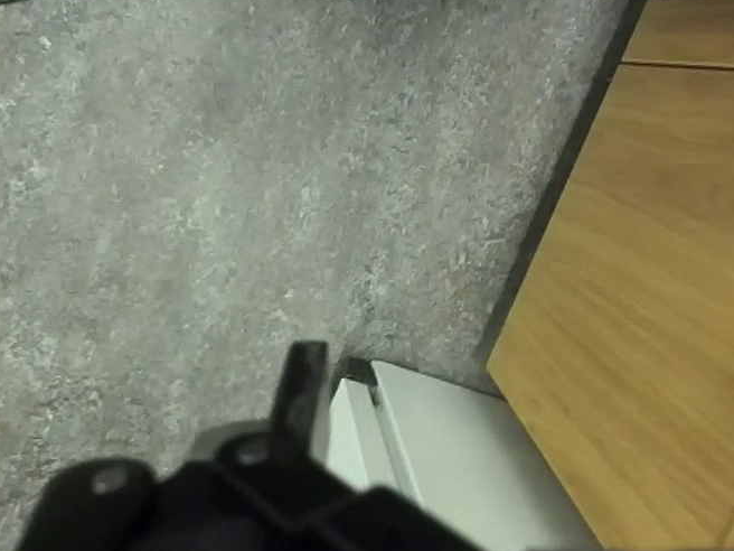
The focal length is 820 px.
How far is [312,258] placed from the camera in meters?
1.311

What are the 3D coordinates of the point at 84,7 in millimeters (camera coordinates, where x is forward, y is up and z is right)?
(1150, 376, -395)

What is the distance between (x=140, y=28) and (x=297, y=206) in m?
0.342

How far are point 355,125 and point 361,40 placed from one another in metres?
0.126

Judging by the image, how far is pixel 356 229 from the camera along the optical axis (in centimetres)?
130.3

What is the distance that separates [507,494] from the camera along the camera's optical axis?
3.350 ft

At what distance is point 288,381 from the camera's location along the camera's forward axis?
0.139 meters

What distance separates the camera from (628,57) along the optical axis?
1073 millimetres

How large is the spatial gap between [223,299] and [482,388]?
0.467m

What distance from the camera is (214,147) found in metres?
1.234

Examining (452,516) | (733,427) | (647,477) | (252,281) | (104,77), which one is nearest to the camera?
(733,427)

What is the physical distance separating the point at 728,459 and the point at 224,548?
615 millimetres

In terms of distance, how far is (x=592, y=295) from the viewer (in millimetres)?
975

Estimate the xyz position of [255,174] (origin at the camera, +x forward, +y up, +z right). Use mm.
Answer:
(1256, 156, -170)

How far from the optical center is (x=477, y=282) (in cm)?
135.8

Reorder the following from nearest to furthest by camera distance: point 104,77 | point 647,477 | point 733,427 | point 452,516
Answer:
point 733,427 → point 647,477 → point 452,516 → point 104,77

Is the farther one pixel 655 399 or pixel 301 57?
pixel 301 57

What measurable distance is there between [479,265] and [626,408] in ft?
1.820

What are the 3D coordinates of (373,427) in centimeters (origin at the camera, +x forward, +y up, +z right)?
(111.1, -20.5, 0.8)

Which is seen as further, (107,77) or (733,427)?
(107,77)

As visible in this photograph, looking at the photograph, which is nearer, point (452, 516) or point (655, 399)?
point (655, 399)

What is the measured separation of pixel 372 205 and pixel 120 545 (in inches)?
47.49

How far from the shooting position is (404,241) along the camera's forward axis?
132.0 cm
